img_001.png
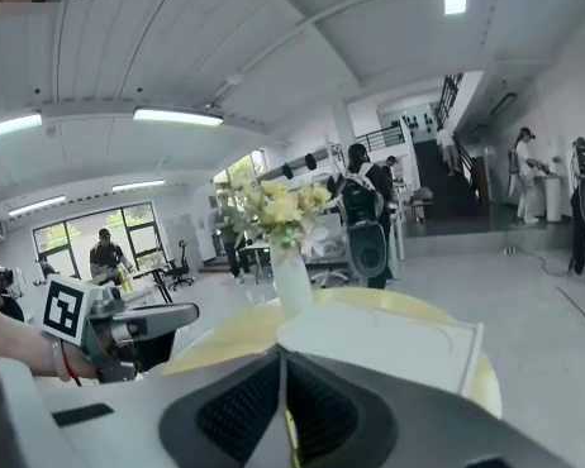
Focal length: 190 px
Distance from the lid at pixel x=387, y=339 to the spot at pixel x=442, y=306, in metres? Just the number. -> 1.87
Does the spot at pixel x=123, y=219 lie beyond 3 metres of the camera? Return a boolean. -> True
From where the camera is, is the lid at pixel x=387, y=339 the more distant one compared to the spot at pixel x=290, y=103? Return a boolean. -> False
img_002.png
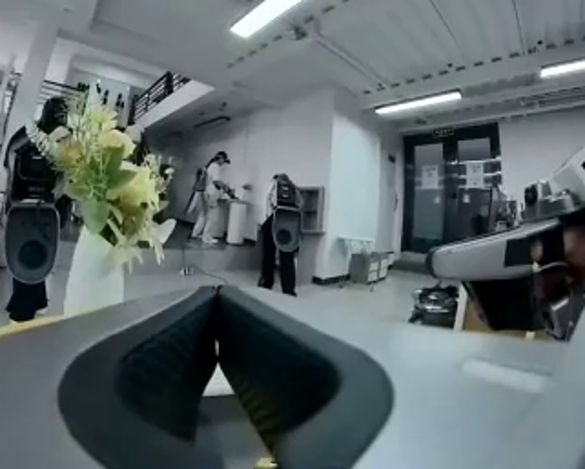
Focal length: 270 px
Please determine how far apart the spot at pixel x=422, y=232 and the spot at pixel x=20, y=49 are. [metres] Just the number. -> 7.15
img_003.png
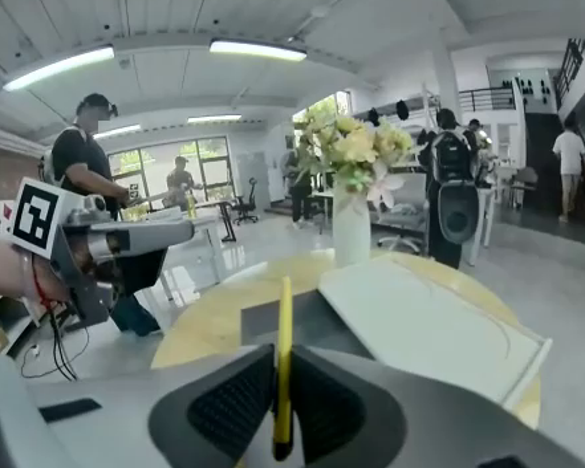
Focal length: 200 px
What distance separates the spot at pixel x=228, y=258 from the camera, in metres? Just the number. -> 2.72
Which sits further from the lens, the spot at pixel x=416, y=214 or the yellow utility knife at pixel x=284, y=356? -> spot at pixel x=416, y=214
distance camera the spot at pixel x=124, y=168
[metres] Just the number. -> 3.92
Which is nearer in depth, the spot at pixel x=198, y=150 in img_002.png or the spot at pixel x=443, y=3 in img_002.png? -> spot at pixel x=443, y=3 in img_002.png
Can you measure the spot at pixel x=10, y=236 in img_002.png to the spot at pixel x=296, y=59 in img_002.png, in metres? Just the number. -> 3.60
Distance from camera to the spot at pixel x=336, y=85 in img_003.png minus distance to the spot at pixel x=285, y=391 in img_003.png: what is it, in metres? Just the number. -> 3.35
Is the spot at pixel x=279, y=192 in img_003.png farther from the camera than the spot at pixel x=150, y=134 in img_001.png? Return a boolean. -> True
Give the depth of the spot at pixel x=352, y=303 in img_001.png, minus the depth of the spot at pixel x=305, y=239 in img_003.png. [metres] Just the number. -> -2.83
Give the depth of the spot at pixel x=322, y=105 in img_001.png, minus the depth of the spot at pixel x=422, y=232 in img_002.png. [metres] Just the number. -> -2.42
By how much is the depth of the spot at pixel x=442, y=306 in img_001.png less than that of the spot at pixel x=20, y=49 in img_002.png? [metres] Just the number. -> 0.30
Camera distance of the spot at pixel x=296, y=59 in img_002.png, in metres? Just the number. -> 3.17
